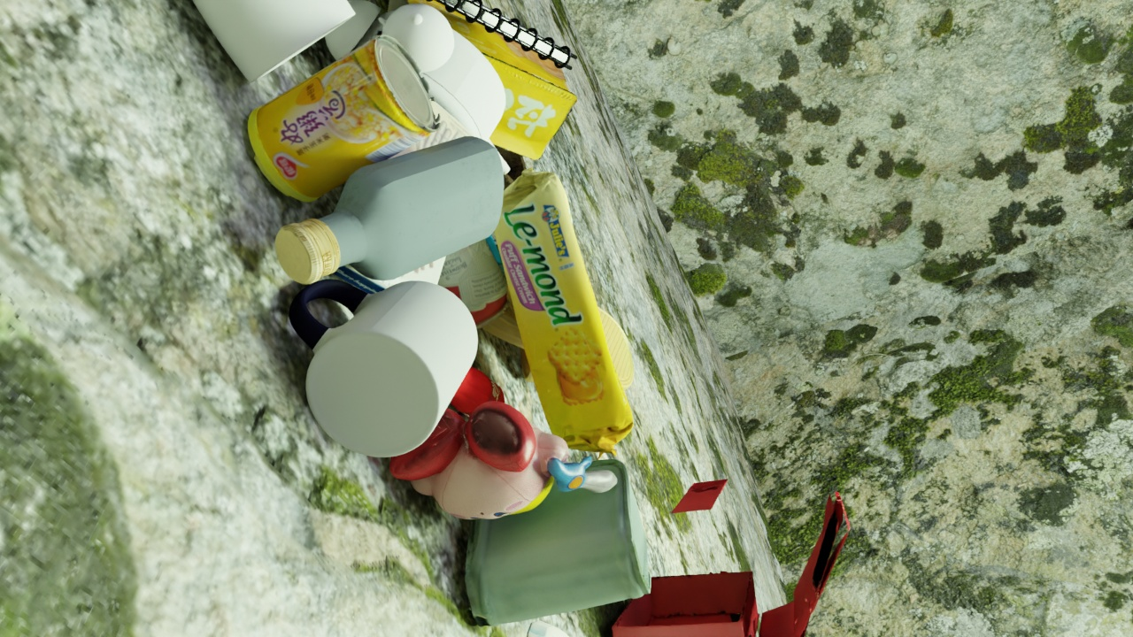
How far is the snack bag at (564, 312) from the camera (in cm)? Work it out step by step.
Edge pixels: (523, 172), (613, 454)
Real span ≈ 25.0 cm
Span in pixels = sqrt((613 - 523)^2 + (454 - 172)^2) = 296 px
Focal length ≈ 810 px
Distance from the camera = focal length * real span / span in pixels = 810 * 25.0 / 296 = 68.4 cm
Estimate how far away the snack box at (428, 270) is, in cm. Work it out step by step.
Edge pixels: (462, 123), (367, 293)
Real span ≈ 13.8 cm
Span in pixels = sqrt((462 - 367)^2 + (293 - 123)^2) = 195 px
Distance from the camera = focal length * real span / span in pixels = 810 * 13.8 / 195 = 57.3 cm
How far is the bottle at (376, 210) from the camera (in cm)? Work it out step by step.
Edge pixels: (277, 256), (503, 181)
Real span ≈ 15.1 cm
Span in pixels = sqrt((503 - 277)^2 + (256 - 181)^2) = 238 px
Distance from the camera = focal length * real span / span in pixels = 810 * 15.1 / 238 = 51.4 cm
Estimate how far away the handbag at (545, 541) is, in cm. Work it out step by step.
Edge pixels: (464, 574), (645, 536)
Real span ≈ 13.3 cm
Span in pixels = sqrt((645 - 464)^2 + (574 - 536)^2) = 185 px
Distance from the camera = focal length * real span / span in pixels = 810 * 13.3 / 185 = 58.2 cm
